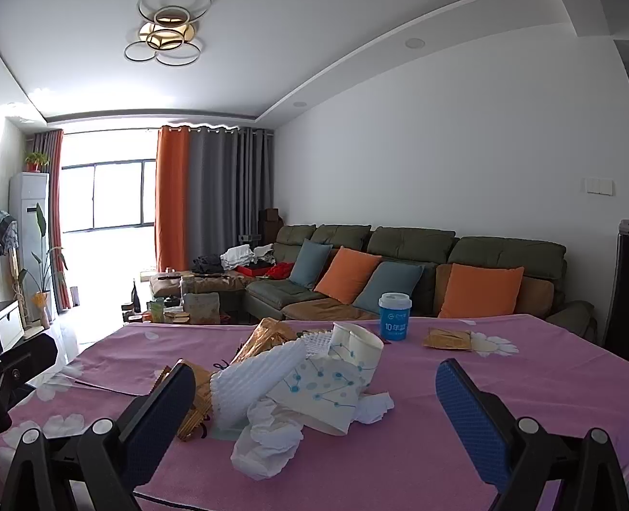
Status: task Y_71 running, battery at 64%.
Q1. For this image, determine the depth of the spot at pixel (215, 204). Give it in m. Tell me briefly.
A1. Close to 3.82 m.

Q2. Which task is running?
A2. The task running is Y_71.

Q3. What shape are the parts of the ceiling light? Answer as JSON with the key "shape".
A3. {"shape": "ring"}

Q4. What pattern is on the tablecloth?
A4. white flowers

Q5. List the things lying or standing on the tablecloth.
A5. blue cup, gold packets, crumpled white paper, crushed paper cup

